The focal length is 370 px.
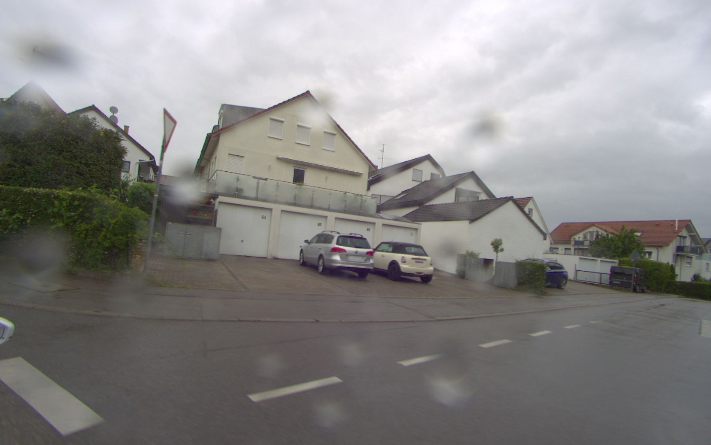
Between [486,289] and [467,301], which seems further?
[486,289]

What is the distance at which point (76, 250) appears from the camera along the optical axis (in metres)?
6.80

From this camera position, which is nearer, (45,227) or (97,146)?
(45,227)

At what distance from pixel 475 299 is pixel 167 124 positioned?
9131mm

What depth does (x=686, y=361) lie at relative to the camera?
6.84 metres

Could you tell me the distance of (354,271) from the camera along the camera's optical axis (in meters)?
12.4

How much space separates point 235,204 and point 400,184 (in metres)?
22.9

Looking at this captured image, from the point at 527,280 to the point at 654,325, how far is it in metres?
5.08

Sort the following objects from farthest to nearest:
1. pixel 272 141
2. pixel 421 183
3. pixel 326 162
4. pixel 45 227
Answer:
pixel 421 183, pixel 326 162, pixel 272 141, pixel 45 227

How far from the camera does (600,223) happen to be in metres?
63.6

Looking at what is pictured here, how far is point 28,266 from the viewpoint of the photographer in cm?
671

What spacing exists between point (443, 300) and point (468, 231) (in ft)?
35.3

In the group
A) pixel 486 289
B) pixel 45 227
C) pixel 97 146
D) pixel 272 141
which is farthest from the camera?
pixel 272 141

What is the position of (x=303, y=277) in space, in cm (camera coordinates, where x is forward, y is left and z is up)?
(1134, 166, -136)

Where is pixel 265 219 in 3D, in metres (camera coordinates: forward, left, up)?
(17.08, 4.27, 0.59)

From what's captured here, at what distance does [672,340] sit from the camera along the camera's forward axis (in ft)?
28.4

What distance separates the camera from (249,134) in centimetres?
2194

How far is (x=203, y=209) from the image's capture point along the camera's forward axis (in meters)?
12.9

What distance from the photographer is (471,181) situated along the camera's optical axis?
105 feet

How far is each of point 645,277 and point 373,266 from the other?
30173 millimetres

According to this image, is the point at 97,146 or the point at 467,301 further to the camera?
the point at 97,146

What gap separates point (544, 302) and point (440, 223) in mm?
9635

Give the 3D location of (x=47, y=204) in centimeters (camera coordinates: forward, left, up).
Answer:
(676, 572, 50)
